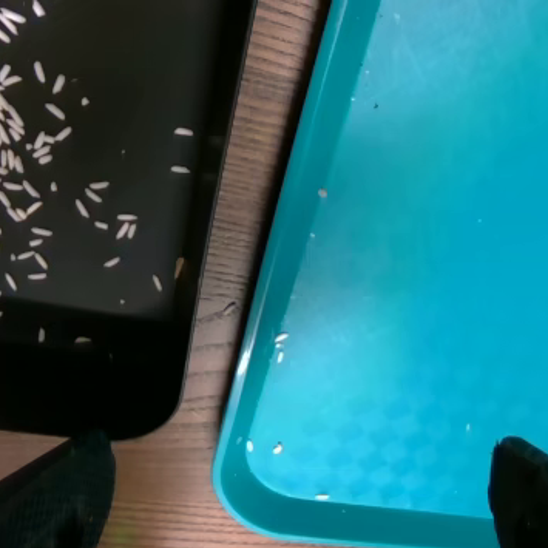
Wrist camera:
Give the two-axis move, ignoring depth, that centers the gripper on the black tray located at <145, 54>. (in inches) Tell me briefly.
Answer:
The move is 2.0 inches to the left and 2.6 inches up.
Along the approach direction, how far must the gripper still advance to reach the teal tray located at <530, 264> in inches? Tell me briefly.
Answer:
Roughly 4.8 inches ahead of the tips.
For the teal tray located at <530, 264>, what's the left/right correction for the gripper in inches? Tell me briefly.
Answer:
Something like 3.8 inches to the right.
